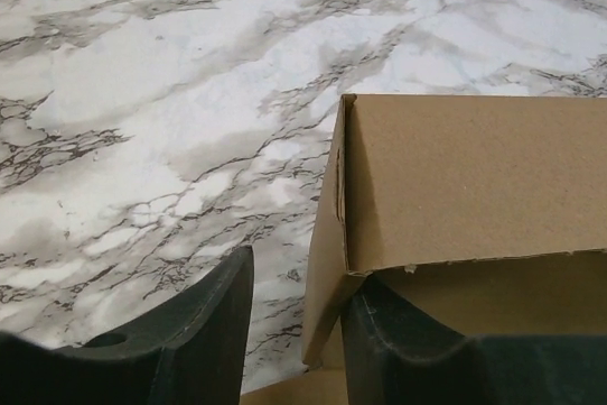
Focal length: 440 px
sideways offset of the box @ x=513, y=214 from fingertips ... 52 mm to the right
